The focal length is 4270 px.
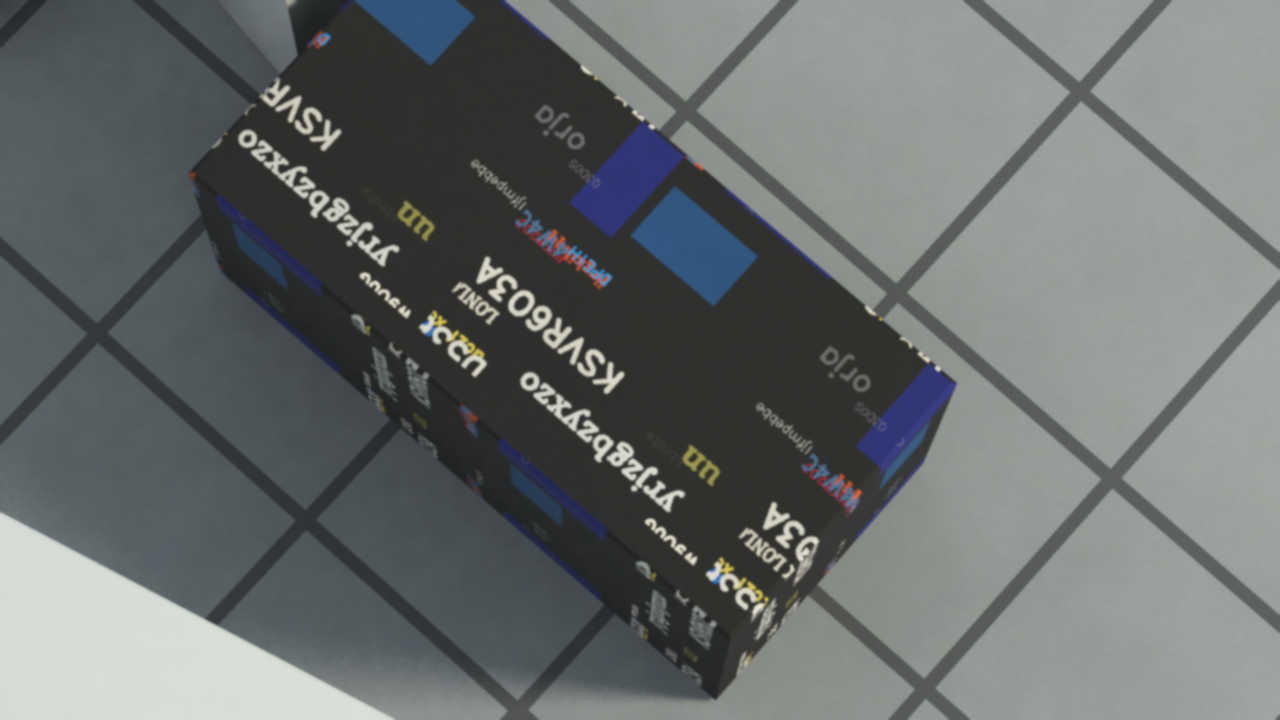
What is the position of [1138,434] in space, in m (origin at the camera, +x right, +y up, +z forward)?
(0.097, -0.015, 0.834)

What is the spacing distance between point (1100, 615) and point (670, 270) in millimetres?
124

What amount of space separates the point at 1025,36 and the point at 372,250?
16.0cm

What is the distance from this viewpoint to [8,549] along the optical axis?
0.57m

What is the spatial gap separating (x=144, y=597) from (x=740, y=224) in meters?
0.22

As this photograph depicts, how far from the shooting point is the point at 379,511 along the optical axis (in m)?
0.83

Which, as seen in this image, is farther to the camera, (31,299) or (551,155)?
(31,299)

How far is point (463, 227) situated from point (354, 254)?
20 millimetres

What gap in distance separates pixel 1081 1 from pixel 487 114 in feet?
0.48

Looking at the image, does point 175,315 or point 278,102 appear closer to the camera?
point 278,102

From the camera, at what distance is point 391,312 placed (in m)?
0.76

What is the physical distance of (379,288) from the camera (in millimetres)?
760

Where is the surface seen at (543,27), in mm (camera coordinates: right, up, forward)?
(-19, 66, 850)

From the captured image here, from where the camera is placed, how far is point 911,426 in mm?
756

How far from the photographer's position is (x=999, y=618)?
2.708 ft

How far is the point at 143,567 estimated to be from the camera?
2.705 feet

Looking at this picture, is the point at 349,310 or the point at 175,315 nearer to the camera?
the point at 349,310

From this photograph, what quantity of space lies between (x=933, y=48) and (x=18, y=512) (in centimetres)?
20.2

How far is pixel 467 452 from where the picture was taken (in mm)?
792

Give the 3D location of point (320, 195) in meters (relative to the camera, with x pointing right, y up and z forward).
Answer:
(-0.057, 0.029, 0.763)

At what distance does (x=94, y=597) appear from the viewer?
0.57 m
